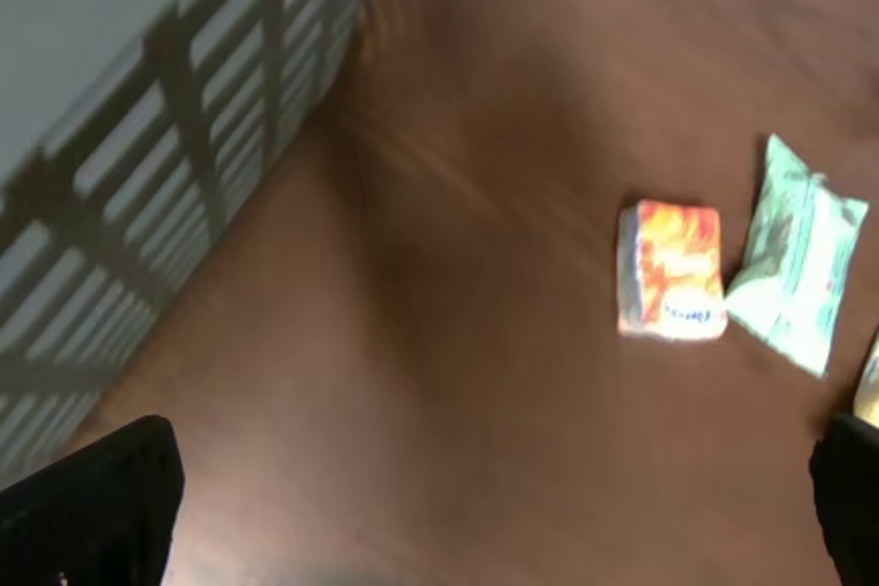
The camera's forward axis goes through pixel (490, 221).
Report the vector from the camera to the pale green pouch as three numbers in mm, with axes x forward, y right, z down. (371, 166, 38)
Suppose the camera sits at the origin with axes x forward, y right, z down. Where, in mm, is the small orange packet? (371, 101, 7)
